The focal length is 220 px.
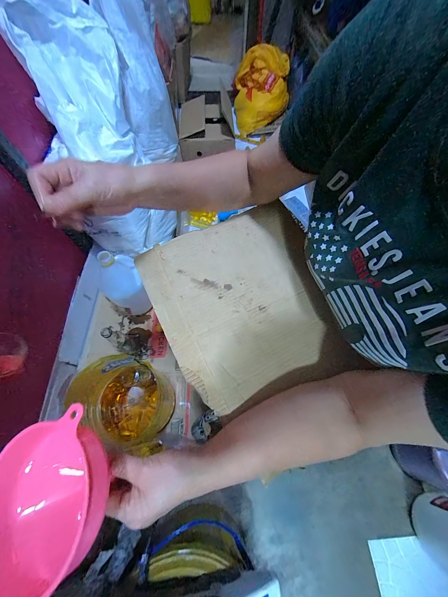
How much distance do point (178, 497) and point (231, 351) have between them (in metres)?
0.181

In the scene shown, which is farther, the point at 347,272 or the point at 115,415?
the point at 115,415

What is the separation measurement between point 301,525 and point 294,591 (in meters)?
0.129

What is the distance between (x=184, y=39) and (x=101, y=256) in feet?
4.831

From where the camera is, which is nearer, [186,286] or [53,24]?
[186,286]

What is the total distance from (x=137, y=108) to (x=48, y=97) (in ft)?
1.038

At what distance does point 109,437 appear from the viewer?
62.2 centimetres

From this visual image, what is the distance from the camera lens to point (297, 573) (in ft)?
1.886

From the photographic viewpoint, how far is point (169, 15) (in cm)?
105.9

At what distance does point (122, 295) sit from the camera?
28.61 inches

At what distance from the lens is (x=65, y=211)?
24.8 cm

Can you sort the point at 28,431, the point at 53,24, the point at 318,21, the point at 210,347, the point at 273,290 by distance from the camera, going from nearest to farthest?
the point at 28,431
the point at 210,347
the point at 273,290
the point at 53,24
the point at 318,21

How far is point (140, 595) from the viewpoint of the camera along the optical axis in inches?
12.28

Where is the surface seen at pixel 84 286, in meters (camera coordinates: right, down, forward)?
(-0.493, -0.043, 0.783)

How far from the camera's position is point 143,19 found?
0.622 metres

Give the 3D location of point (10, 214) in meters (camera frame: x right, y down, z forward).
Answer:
(-0.576, -0.227, 0.597)

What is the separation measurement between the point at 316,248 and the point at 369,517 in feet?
2.670

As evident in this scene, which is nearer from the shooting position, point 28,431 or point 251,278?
point 28,431

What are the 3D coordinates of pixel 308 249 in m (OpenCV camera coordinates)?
(0.116, -0.068, 0.305)

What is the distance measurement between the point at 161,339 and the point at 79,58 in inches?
32.89

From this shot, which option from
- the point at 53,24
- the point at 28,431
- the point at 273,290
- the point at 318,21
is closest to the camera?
the point at 28,431

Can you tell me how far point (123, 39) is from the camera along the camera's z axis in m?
0.634

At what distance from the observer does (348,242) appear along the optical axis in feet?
0.825
